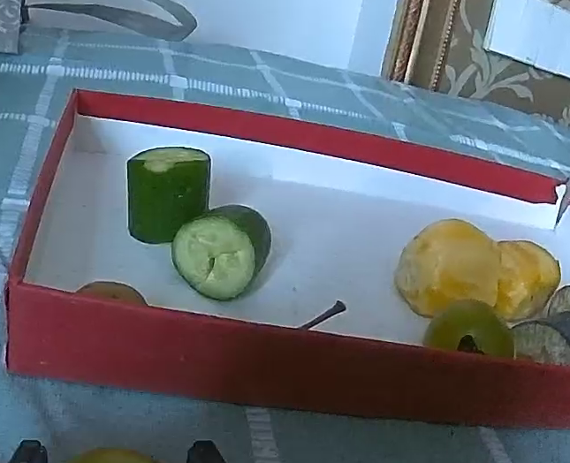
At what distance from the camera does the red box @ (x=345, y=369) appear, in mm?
196 mm.
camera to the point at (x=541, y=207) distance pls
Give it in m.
0.407 m.
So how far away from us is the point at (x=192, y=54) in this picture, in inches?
22.6 in.
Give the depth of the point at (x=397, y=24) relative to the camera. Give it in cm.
75.1 cm.
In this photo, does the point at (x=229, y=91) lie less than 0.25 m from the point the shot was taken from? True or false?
False.
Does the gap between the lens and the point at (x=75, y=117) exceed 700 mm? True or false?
False.
